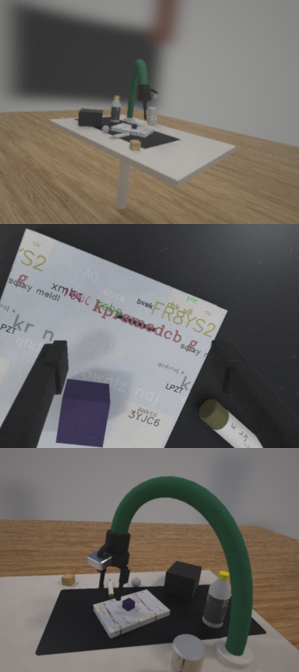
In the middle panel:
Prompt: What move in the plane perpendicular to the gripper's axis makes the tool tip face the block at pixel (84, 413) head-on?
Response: 3.0 centimeters to the left and 5.8 centimeters down, then it's aligned.

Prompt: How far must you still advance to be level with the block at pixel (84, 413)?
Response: Approx. 3.2 centimeters.

